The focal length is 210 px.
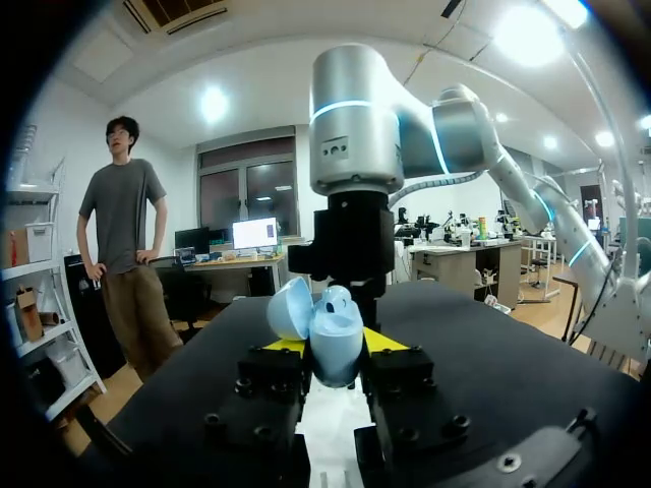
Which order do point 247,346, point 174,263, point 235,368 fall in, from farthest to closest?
point 174,263, point 247,346, point 235,368

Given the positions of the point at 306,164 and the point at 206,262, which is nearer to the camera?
the point at 206,262

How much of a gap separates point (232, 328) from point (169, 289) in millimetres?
1497

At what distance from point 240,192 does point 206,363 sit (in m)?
2.980

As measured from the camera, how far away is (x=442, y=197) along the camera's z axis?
272.2cm

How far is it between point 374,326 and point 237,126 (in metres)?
3.074

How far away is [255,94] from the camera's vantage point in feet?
5.770

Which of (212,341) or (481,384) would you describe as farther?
(212,341)

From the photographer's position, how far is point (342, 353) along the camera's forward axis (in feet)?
0.301

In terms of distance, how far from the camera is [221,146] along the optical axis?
2623 mm

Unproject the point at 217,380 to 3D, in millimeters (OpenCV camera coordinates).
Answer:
(-173, 194, 235)

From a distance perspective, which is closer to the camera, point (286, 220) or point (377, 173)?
point (377, 173)

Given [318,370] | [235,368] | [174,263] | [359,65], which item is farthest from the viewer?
[174,263]

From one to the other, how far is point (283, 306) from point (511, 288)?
206.6cm

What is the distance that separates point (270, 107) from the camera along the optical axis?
2080mm

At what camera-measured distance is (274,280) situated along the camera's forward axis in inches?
79.91

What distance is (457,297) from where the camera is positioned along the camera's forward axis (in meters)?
0.493

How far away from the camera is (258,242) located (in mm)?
2227

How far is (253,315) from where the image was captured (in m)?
0.510

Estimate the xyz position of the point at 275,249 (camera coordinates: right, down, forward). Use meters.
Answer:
(-0.651, 0.009, 2.264)

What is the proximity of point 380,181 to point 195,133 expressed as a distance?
3.212 metres

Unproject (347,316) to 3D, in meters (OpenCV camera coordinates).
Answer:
(0.006, 0.033, 0.099)

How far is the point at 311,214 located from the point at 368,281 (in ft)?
8.685
